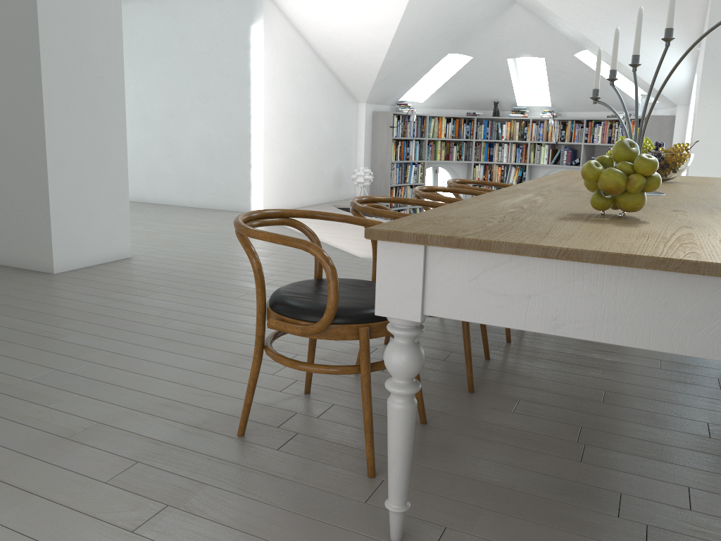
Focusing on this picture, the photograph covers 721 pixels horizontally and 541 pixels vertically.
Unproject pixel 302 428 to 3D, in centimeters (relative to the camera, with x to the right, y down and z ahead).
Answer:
(-20, 61, 215)

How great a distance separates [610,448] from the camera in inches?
81.9

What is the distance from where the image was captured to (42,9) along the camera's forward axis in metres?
3.99

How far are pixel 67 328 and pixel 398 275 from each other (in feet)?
7.72

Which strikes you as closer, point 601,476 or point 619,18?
point 601,476

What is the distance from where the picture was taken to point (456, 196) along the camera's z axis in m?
3.90

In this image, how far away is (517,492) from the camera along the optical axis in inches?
71.0

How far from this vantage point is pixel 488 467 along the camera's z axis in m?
1.94

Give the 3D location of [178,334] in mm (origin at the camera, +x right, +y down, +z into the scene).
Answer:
(-904, 409, 3099)

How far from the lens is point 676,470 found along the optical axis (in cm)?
195

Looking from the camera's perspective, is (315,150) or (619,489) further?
(315,150)

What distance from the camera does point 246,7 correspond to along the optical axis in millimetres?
7322

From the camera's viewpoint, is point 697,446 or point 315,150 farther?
point 315,150

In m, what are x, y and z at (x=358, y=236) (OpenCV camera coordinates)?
(-0.02, -0.15, 6.22)

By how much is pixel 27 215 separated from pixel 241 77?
149 inches

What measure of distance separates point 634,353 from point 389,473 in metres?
1.95

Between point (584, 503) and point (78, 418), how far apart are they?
167cm

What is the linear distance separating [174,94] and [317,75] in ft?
6.23

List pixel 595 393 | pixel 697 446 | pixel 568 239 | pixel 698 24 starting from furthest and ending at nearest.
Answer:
1. pixel 698 24
2. pixel 595 393
3. pixel 697 446
4. pixel 568 239

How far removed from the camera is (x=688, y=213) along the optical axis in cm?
187

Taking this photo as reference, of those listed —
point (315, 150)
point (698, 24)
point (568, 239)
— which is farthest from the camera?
point (315, 150)

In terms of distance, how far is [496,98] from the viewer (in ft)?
35.3

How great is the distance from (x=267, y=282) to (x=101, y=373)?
5.61 feet
